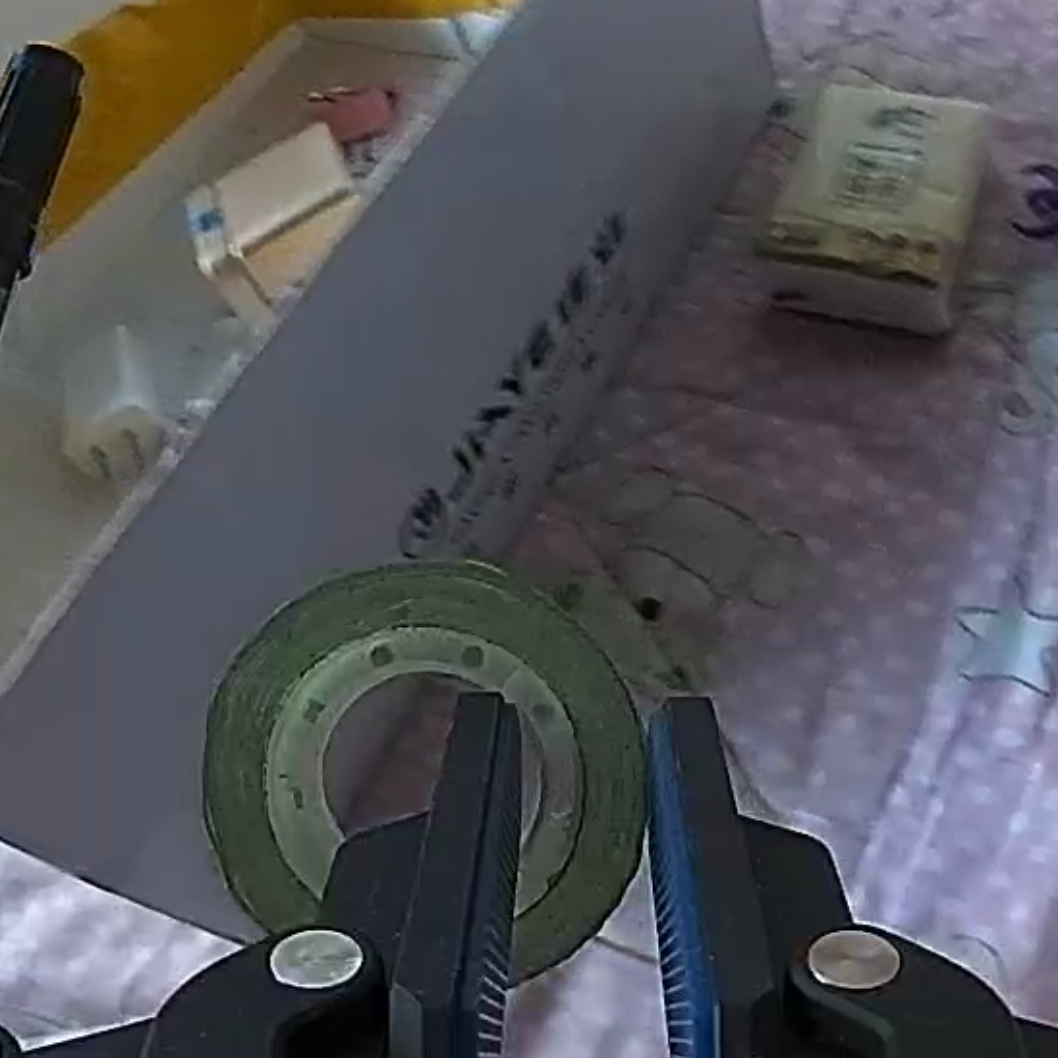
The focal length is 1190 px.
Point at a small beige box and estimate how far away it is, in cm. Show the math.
Pixel: (871, 217)
Edge pixels: (784, 185), (970, 223)
Size in pixels = √((970 - 784)² + (223 - 185)²) = 190 px
Physical size ≈ 5.3 cm
Distance from the camera = focal length · physical size / size in pixels = 1190 · 5.3 / 190 = 33.2 cm
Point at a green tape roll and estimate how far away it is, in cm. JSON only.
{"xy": [464, 626], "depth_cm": 12.6}
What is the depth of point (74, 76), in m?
0.163
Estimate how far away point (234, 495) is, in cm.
21.0
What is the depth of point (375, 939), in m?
0.083
